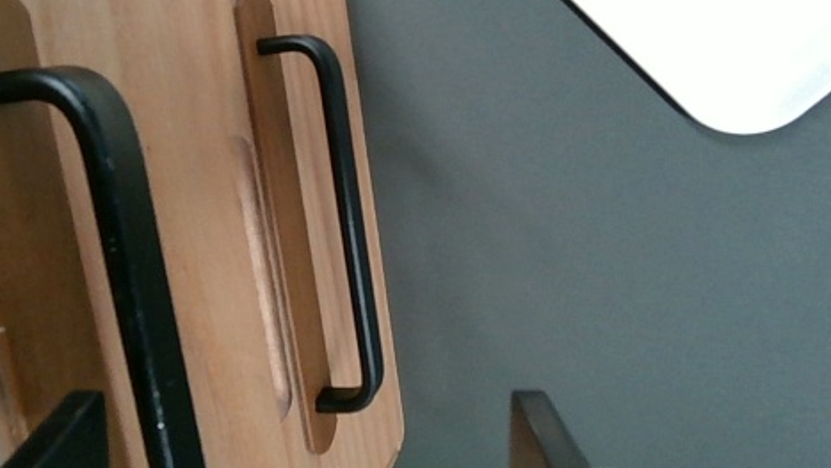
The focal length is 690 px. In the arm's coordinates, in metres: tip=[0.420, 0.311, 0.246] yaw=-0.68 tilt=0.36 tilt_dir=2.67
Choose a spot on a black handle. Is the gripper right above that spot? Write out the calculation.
Black handle: at (338, 399)
Where the gripper would land: (487, 171)
Gap right in the picture: about -0.044 m
Gap up in the picture: about -0.081 m
Picture right, in the arm's axes = (cos(yaw), sin(yaw)) = (cos(-0.68), sin(-0.68)) = (0.778, -0.629)
Picture up, in the arm's axes = (-sin(yaw), cos(yaw)) = (0.629, 0.778)
Move = gap right * picture right + gap up * picture up = -0.044 * (0.778, -0.629) + (-0.081) * (0.629, 0.778) = (-0.085, -0.035) m
Target = tip + move = (0.420, 0.311) + (-0.085, -0.035) = (0.335, 0.276) m
Length of the move = sqrt((-0.085)^2 + (-0.035)^2) = 0.092 m
Lined up (within 0.02 m)? 0.092 >= 0.02, so no
